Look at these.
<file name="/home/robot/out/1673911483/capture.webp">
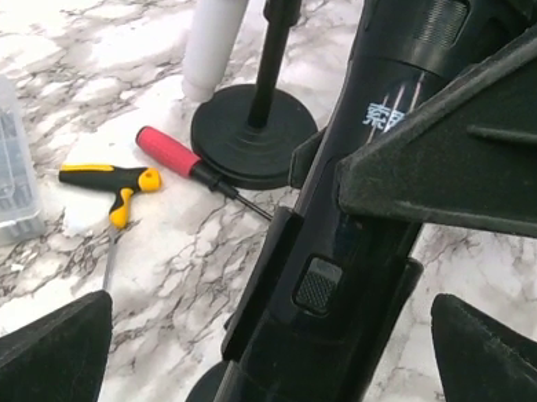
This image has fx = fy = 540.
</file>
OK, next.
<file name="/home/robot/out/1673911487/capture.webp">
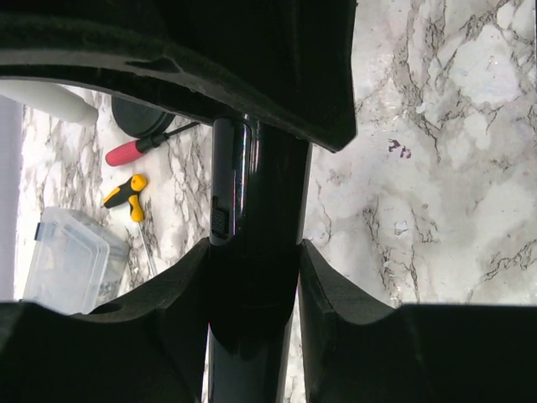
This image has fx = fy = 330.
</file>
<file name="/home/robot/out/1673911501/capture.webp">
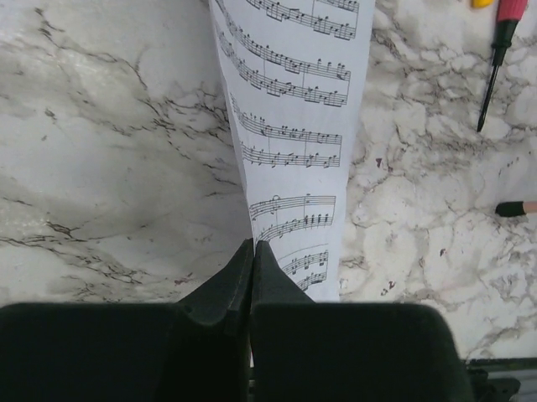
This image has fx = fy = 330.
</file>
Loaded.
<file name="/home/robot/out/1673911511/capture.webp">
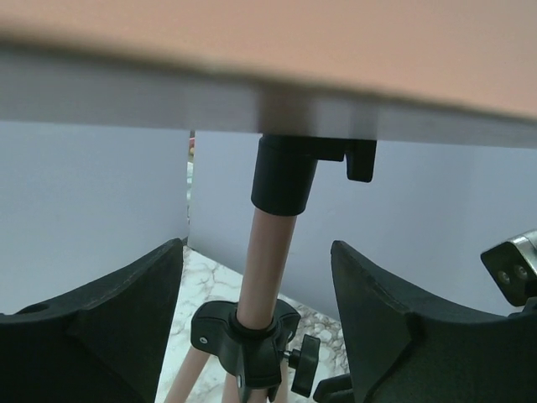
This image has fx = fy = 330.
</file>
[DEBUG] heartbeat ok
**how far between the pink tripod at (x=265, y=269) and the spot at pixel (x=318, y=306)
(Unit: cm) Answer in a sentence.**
The estimated distance from the spot at pixel (x=318, y=306) to the pink tripod at (x=265, y=269) is 55.5 cm.

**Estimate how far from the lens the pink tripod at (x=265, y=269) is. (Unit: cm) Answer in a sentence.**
The image puts the pink tripod at (x=265, y=269) at a depth of 15.5 cm.

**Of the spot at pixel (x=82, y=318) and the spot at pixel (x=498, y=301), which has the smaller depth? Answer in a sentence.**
Looking at the spot at pixel (x=82, y=318) and the spot at pixel (x=498, y=301), what sits nearer the lens is the spot at pixel (x=82, y=318).

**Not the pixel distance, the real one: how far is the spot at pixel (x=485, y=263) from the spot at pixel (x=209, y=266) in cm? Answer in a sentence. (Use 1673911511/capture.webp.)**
The direct distance between the spot at pixel (x=485, y=263) and the spot at pixel (x=209, y=266) works out to 55.9 cm.

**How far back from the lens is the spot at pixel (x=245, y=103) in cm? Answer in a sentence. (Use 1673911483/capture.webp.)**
The spot at pixel (x=245, y=103) lies at roughly 48.4 cm from the camera.

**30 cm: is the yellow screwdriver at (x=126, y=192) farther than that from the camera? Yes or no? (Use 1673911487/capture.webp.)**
yes

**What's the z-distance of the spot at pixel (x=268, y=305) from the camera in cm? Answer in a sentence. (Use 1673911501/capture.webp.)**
The camera sees the spot at pixel (x=268, y=305) at a depth of 3.5 cm.

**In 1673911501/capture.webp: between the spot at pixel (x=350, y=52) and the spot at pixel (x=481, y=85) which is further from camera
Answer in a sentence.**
Between the spot at pixel (x=350, y=52) and the spot at pixel (x=481, y=85), the one lying at greater depth is the spot at pixel (x=481, y=85).

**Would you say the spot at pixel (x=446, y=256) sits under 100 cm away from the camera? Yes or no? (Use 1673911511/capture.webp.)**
yes

